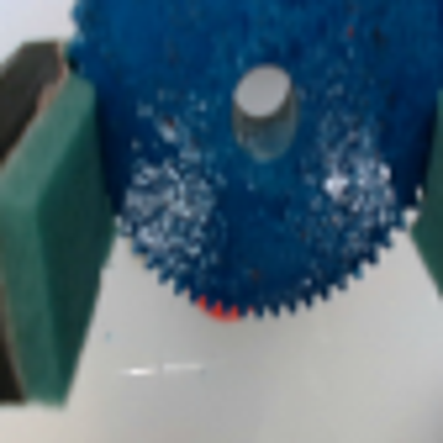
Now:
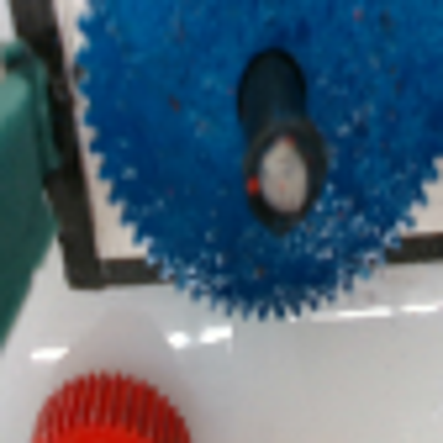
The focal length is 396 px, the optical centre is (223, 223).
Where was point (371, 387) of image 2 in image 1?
[400, 386]
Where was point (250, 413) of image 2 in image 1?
[286, 420]
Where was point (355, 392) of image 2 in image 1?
[386, 393]
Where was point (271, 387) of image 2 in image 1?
[307, 394]
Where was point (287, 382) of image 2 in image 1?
[322, 388]
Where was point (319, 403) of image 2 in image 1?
[351, 405]
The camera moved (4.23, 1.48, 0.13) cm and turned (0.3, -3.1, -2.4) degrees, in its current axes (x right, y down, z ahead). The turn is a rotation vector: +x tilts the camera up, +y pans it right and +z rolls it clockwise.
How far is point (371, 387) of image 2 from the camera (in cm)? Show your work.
In image 1: (400, 386)
Lens distortion: too large to triangulate
Depth ≈ 30.2 cm
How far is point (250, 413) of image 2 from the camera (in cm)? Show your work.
In image 1: (286, 420)
Lens distortion: too large to triangulate
Depth ≈ 31.5 cm
